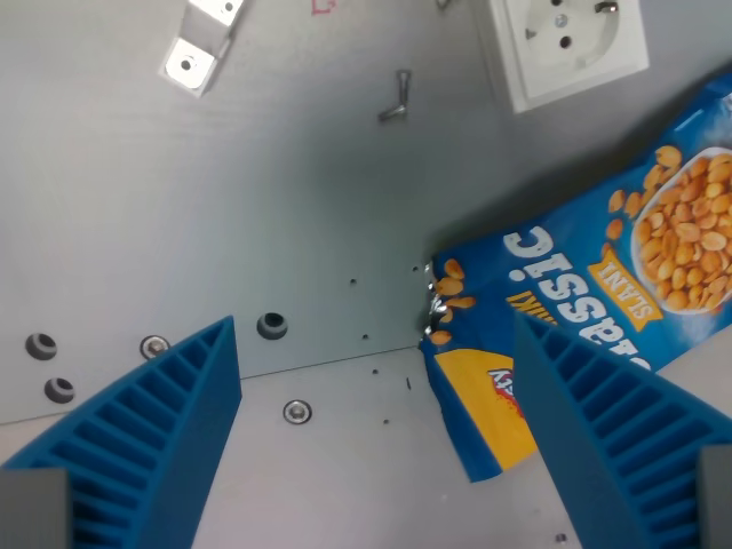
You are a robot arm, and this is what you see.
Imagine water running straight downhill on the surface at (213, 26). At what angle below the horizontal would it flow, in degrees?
28
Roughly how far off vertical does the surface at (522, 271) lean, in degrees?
82
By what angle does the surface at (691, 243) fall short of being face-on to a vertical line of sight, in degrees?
22
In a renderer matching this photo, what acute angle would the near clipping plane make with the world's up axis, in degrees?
68
